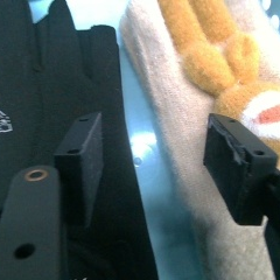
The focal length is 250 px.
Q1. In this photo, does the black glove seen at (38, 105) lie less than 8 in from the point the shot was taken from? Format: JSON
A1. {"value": true}

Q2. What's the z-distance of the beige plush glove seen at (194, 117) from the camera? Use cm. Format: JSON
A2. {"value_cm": 12}

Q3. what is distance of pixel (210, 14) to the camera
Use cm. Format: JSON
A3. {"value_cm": 13}

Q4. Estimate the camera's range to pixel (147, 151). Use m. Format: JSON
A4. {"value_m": 0.15}

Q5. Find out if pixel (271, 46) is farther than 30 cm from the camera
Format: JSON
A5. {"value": false}

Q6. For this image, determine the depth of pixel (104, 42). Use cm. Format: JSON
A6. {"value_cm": 14}

